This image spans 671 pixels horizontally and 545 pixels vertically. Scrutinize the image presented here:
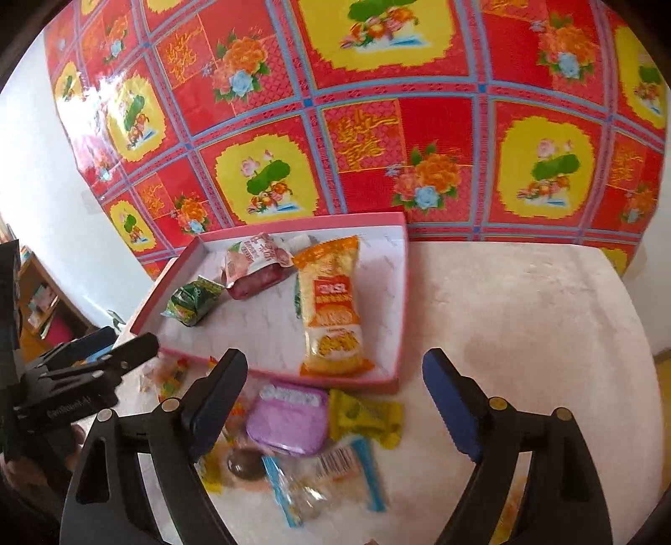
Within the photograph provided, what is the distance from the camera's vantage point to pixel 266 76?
16.4cm

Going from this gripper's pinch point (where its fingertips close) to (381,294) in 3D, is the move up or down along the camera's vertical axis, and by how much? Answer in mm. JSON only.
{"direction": "up", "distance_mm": 25}

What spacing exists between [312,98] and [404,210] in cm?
13.9

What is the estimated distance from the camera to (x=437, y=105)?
16.0 cm

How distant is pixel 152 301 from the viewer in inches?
9.84

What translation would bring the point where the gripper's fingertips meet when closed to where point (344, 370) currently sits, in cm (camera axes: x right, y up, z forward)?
(0.4, -2.1, 2.8)

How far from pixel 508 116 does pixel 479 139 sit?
37 millimetres

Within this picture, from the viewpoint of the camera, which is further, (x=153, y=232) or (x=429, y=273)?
(x=153, y=232)

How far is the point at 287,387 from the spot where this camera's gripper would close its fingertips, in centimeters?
5.7

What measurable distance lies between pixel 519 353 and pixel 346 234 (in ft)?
0.667

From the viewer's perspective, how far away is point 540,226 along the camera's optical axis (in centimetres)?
20.9

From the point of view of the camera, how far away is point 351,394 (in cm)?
15.3

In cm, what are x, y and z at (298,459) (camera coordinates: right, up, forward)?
(-2.3, -10.8, 12.8)

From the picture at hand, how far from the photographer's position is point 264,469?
0.126 meters

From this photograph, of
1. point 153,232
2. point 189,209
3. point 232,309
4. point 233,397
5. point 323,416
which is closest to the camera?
point 233,397

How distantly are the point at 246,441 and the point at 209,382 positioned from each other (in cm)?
10.1

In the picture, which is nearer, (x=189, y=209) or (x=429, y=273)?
(x=429, y=273)

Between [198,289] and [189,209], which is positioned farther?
[189,209]

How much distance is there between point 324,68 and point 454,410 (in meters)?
0.236

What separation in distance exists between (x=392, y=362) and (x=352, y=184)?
0.165 metres

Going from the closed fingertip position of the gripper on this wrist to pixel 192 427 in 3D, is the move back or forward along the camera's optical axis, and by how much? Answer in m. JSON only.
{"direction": "back", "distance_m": 0.071}

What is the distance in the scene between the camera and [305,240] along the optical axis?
278 millimetres

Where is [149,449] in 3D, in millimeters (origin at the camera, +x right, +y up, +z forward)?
(-58, -52, 50)

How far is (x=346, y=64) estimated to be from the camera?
15.0cm

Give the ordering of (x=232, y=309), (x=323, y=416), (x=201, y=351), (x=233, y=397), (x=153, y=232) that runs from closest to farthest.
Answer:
(x=233, y=397), (x=323, y=416), (x=201, y=351), (x=232, y=309), (x=153, y=232)

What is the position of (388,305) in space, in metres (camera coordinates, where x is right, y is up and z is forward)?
(0.042, -0.020, 0.206)

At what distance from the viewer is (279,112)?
0.624 feet
